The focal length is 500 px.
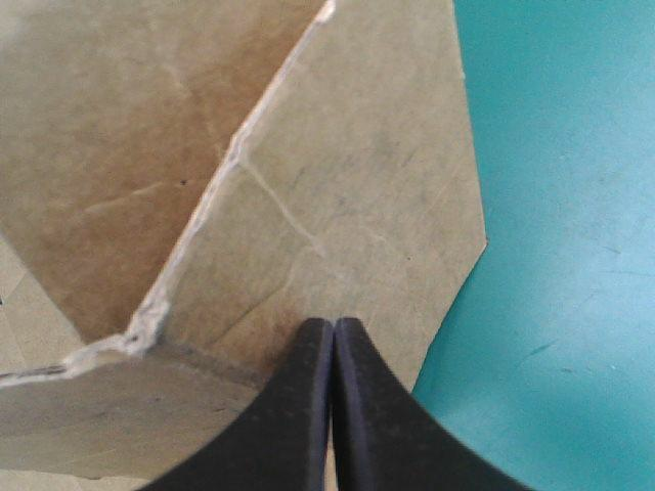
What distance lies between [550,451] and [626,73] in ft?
0.560

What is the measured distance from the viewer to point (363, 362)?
0.313 feet

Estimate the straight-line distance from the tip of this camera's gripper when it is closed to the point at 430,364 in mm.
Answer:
135

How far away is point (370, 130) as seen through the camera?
0.121m

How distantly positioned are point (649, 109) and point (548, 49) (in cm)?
5.6

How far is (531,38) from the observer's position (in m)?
0.258

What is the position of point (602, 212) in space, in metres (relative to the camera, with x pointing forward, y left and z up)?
(0.224, -0.121, 0.004)

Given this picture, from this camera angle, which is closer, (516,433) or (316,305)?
(316,305)

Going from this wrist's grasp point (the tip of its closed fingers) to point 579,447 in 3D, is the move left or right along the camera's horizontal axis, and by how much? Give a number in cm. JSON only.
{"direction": "right", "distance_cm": 10.1}

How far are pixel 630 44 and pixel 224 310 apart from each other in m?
0.233

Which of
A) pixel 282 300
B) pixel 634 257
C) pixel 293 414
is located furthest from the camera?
pixel 634 257

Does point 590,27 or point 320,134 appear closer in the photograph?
point 320,134

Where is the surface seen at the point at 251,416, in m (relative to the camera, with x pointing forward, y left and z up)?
(0.077, 0.011, -0.030)

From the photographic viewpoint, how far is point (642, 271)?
0.693 feet

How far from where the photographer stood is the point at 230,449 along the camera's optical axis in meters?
0.068

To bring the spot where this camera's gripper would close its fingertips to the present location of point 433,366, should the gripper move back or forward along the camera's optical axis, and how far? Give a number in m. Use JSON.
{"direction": "forward", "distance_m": 0.120}

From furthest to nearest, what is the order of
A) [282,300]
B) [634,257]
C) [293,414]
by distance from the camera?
[634,257] → [282,300] → [293,414]

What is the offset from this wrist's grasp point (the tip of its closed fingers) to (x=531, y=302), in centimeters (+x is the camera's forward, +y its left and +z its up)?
(10.6, -9.1, -0.4)

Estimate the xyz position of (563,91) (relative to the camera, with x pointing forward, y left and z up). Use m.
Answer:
(0.244, -0.113, 0.062)

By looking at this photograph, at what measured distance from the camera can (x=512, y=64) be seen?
0.260 meters

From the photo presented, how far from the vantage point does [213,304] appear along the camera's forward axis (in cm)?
9.3

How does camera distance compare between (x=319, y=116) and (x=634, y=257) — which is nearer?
(x=319, y=116)

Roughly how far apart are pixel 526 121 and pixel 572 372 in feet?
0.388

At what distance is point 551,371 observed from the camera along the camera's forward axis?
21.8cm

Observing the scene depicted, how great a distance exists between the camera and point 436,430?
7.5 cm

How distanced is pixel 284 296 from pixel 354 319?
0.059 ft

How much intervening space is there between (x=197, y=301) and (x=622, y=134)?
214 millimetres
